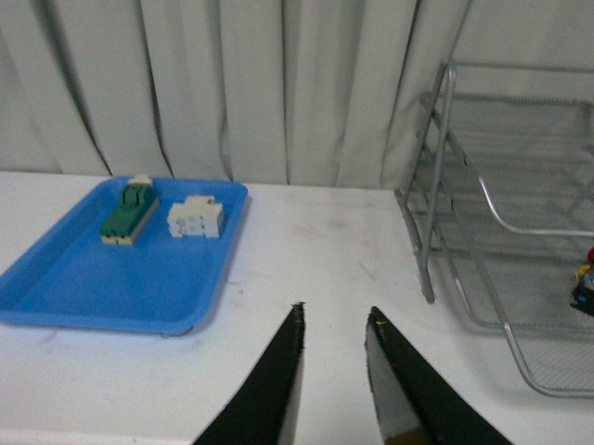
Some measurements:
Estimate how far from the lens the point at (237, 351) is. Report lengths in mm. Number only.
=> 412
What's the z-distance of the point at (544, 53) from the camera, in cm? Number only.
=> 53.3
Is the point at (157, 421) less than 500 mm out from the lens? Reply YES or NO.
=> YES
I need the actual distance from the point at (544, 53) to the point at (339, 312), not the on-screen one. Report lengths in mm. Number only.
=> 478
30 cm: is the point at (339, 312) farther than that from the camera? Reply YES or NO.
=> YES
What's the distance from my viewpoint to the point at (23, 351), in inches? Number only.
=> 15.8
